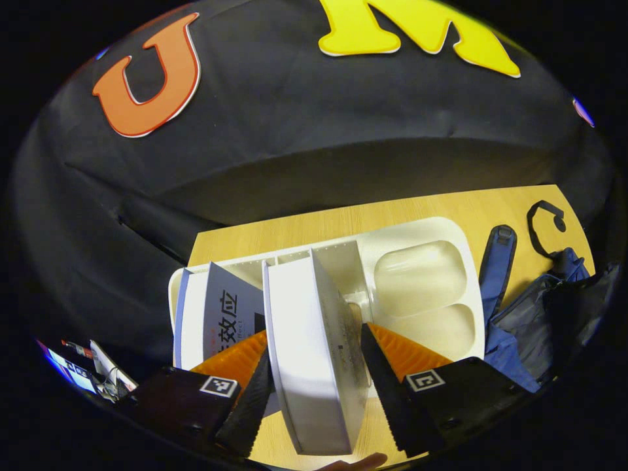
[request] Tell me the distance from the viewpoint to the cream plastic bookshelf near column 427, row 233.
[reply] 16.3 cm
[request] Of the white book near column 313, row 353 and the light wooden table near column 297, row 225, which one is farther from the camera?
[reply] the light wooden table
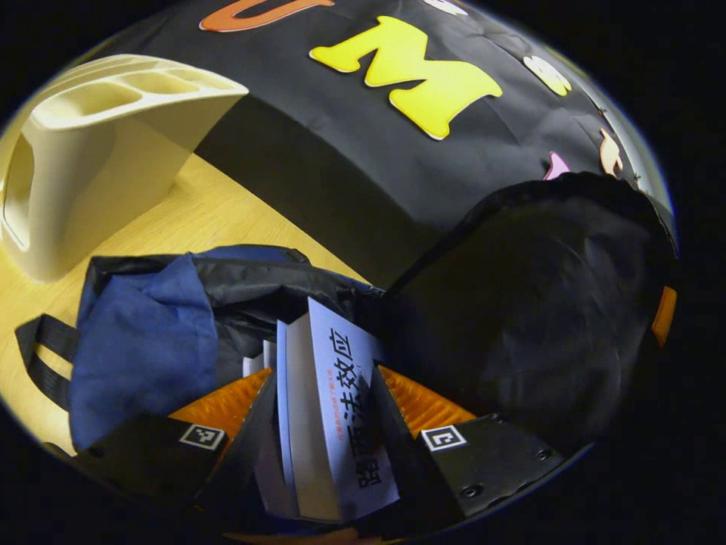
[request] Tell me the distance from the viewpoint to the spot at column 285, row 225.
[reply] 43.0 cm
[request] Of the spot at column 410, row 442 and the pale book near column 342, row 378, which one is farther from the camera?
[reply] the pale book near column 342, row 378
